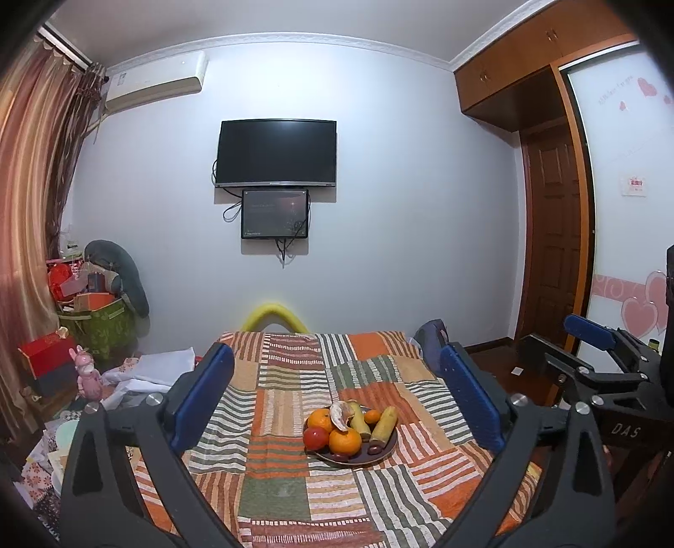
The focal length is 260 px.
Question: how far between the surface at (297, 102) and the surface at (301, 221)
In feet, please.
Answer: Approx. 2.7 ft

Question: How far does the surface at (316, 383) sit from the surface at (280, 64) (feet)?
Answer: Approx. 6.3 ft

Question: I'd like the distance from the camera to the surface at (297, 102). In feet, please.
Answer: Approx. 4.7 ft

Question: Is the surface at (283, 345) set back farther from the camera than the surface at (280, 64)? Write 1 for yes and 0 for no.
Answer: 0

Question: The surface at (316, 383) — depth (feet)?
Answer: Approx. 2.3 ft

Question: Estimate how far from the lens the surface at (301, 221) is. In feet, please.
Answer: Approx. 4.8 ft

Question: In three-dimensional space, how far apart are the surface at (283, 345) and the surface at (548, 269) (feet)?
Answer: Approx. 6.8 ft

Question: Compare the surface at (119, 307) with the surface at (548, 269): which one is closer to the camera?
Answer: The surface at (119, 307)

